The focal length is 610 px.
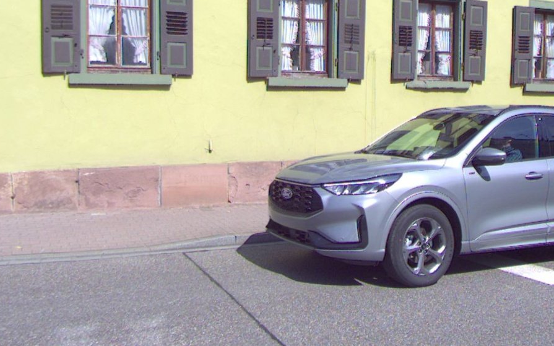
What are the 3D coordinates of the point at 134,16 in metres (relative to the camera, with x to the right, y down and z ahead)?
(-2.03, -2.14, 8.57)

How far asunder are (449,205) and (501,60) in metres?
6.62

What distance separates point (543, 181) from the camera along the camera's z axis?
6.08 meters

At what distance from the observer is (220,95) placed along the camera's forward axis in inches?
355

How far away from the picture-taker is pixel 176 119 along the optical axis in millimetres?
8790

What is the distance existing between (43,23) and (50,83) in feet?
2.48

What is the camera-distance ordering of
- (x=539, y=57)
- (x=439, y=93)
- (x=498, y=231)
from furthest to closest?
(x=539, y=57), (x=439, y=93), (x=498, y=231)

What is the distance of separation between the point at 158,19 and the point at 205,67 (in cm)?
94

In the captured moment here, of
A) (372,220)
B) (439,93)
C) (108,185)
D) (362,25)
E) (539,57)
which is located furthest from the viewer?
(539,57)

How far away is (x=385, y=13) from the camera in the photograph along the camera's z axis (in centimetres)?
997

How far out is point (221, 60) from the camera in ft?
29.2

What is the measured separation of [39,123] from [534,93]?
29.1ft

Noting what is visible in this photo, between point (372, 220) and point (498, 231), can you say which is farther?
point (498, 231)

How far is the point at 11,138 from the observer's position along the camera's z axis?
7897 millimetres

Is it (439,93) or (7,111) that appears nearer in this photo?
(7,111)

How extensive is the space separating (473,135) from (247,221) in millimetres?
3028

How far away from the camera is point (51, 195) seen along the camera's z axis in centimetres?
815

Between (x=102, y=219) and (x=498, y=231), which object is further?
(x=102, y=219)

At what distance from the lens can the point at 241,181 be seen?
923 centimetres

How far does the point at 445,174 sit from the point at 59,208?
5.16 meters

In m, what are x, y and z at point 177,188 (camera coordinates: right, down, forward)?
(-1.42, 0.20, 8.87)

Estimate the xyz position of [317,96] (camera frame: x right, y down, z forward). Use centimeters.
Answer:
(66, -118, 966)

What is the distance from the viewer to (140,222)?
7792mm
